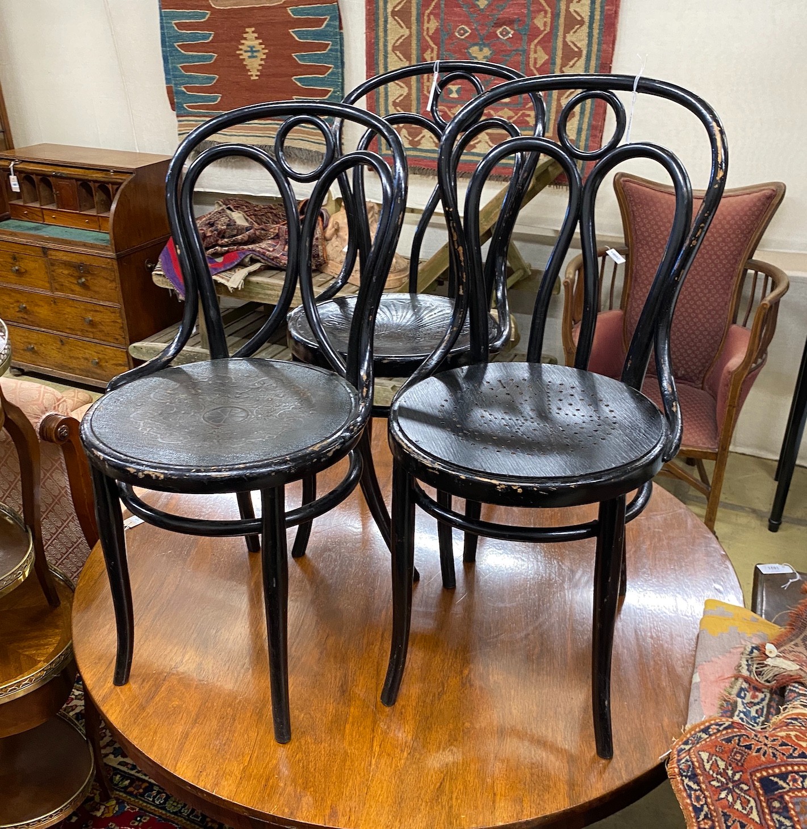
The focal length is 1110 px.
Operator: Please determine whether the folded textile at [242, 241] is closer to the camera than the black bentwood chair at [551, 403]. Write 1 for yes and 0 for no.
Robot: 0
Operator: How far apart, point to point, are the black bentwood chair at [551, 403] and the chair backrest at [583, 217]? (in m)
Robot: My estimate is 0.305 m.
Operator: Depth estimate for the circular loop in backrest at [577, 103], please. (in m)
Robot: Maybe 1.593 m.
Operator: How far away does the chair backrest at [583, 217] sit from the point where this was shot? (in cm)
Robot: About 158.8 cm.
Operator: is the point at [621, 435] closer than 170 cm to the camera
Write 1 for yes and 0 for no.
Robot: 1
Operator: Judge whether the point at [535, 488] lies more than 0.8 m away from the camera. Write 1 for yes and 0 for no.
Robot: 1
